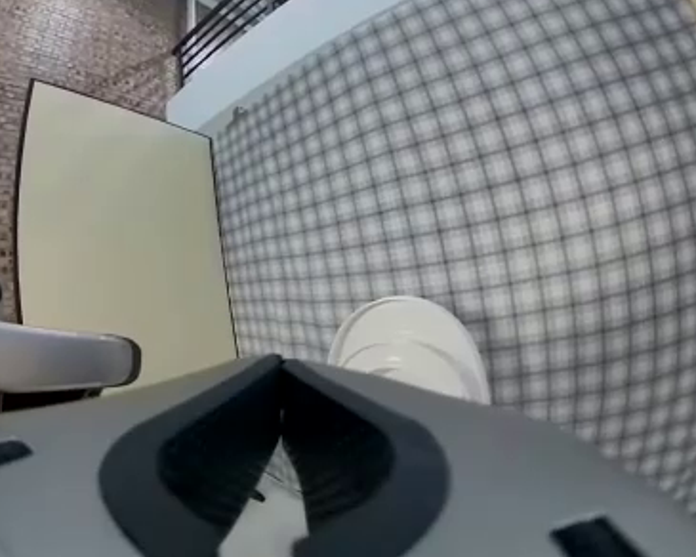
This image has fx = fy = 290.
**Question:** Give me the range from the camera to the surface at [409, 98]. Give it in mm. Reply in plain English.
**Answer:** In this image, the depth of the surface at [409, 98] is roughly 700 millimeters.

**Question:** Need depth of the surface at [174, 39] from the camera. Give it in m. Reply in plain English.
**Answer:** The depth of the surface at [174, 39] is 2.410 meters.

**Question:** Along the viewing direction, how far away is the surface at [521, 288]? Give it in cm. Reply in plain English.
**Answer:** The surface at [521, 288] has a depth from the camera of 67.9 centimeters.

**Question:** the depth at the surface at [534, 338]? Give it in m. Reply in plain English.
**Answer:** Relative to the camera, the surface at [534, 338] sits at a depth of 0.683 meters.

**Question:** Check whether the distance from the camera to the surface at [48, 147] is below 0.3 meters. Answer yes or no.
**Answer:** No.

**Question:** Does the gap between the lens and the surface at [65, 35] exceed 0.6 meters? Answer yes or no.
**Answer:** Yes.

